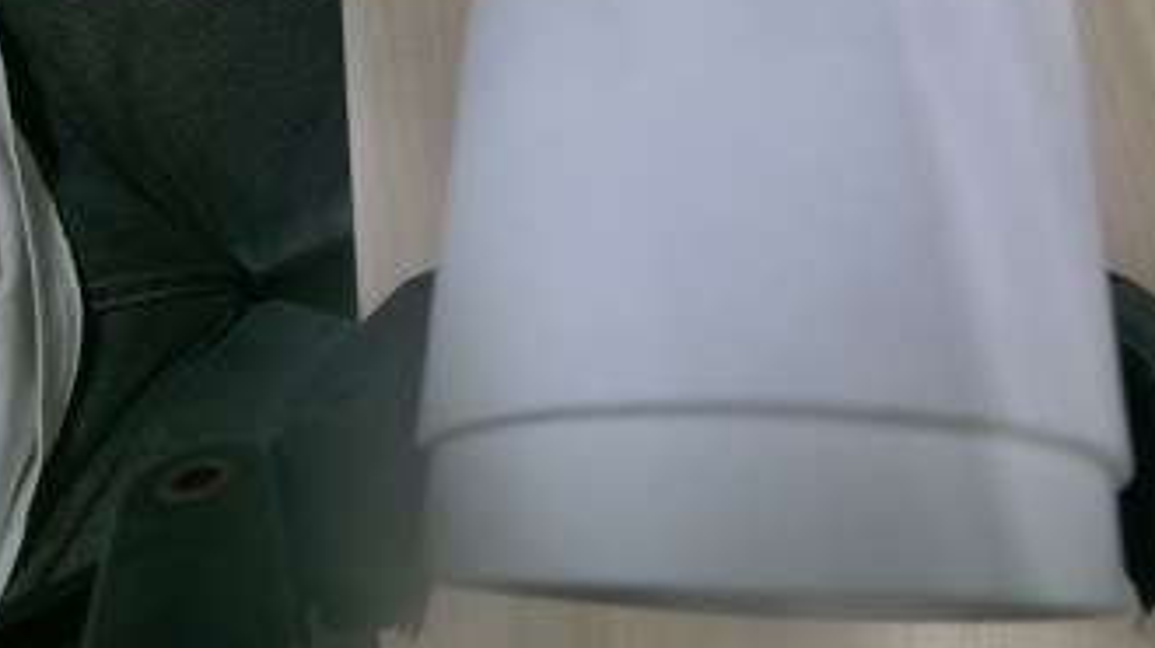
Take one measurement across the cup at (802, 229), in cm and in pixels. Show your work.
Actual size ≈ 6.1 cm
Edge pixels: (446, 229), (1100, 229)
Apparent size = 1100 - 446 = 654 px
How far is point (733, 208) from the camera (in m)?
0.062
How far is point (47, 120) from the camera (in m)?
0.289
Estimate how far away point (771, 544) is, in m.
0.057
